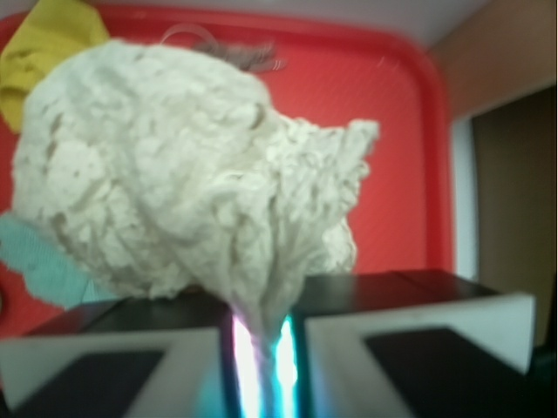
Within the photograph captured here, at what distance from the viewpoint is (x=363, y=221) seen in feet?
0.769

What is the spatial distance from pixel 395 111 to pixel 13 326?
0.350 metres

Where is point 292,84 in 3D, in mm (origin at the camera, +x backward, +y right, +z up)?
(-231, 22, 104)

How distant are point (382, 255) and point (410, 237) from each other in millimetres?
30

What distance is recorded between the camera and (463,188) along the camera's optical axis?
0.247m

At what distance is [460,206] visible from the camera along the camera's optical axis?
24.7 centimetres

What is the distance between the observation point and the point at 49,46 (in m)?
0.176

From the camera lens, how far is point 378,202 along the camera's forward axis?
0.780 feet

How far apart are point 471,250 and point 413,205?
70mm

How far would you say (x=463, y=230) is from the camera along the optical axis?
9.70 inches

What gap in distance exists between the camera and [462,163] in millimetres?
247

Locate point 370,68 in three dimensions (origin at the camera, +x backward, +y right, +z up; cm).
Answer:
(-24.2, 9.2, 12.5)

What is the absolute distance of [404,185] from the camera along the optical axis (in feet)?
0.793

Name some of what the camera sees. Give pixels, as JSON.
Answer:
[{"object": "red tray", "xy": [384, 131]}, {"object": "white paper", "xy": [187, 175]}]
